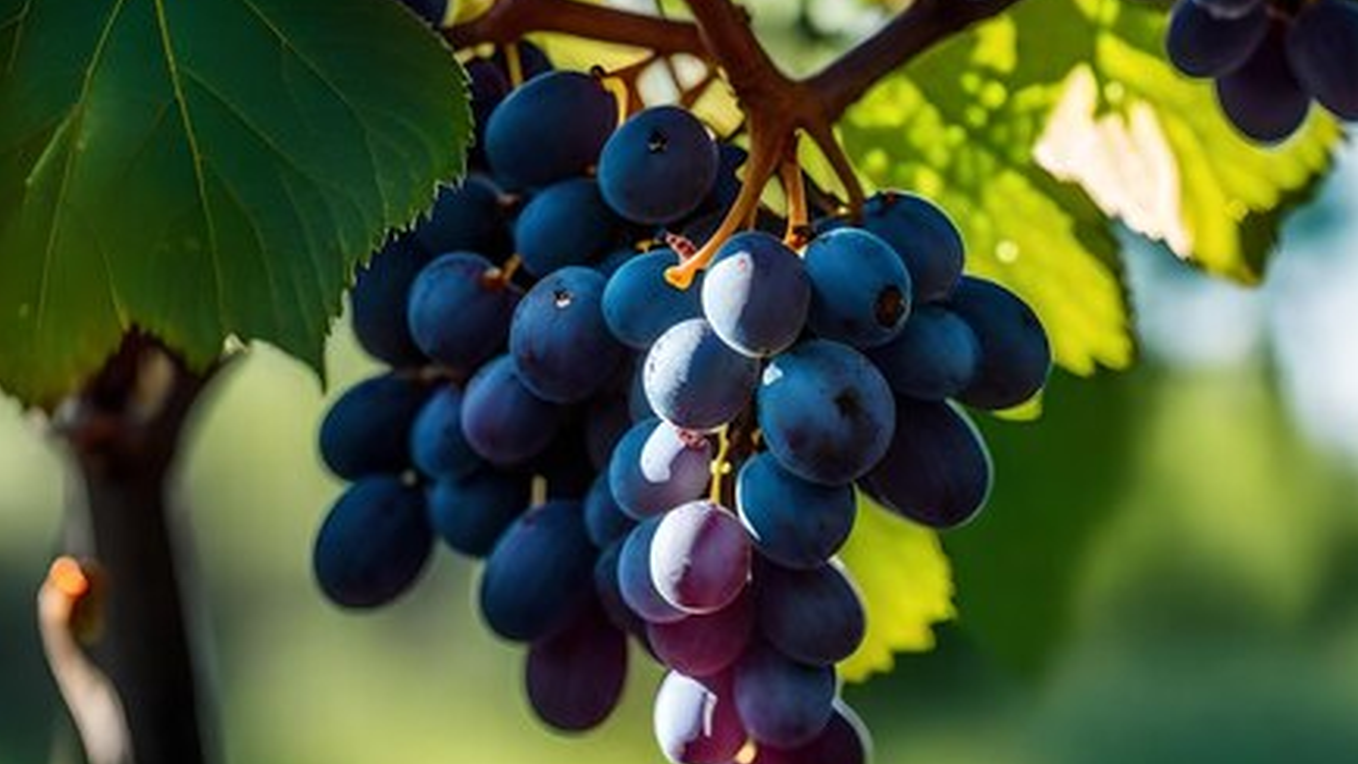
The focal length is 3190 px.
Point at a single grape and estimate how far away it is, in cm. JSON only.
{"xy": [536, 574], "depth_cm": 39.5}
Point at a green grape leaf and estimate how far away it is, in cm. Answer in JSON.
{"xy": [999, 176], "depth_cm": 46.4}
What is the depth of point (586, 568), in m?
0.400
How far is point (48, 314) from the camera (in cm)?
35.7
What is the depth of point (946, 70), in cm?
46.3
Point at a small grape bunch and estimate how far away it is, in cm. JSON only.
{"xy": [664, 427], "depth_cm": 37.5}
